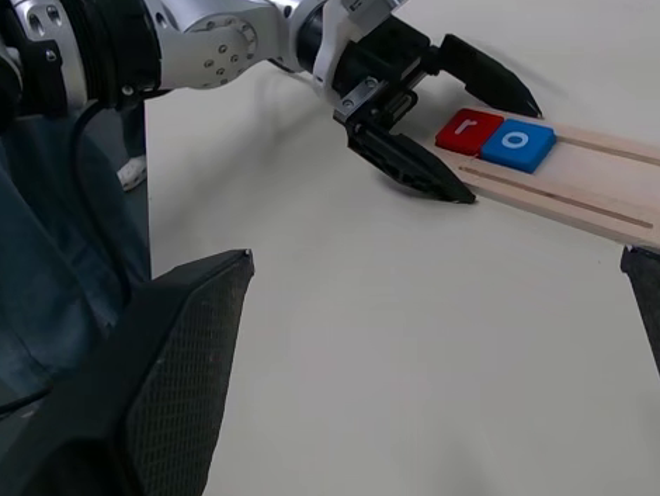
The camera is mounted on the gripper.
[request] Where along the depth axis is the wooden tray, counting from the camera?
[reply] 26.8cm
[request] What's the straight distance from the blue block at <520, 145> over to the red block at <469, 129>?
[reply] 3.7cm
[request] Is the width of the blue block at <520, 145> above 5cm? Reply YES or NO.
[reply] NO
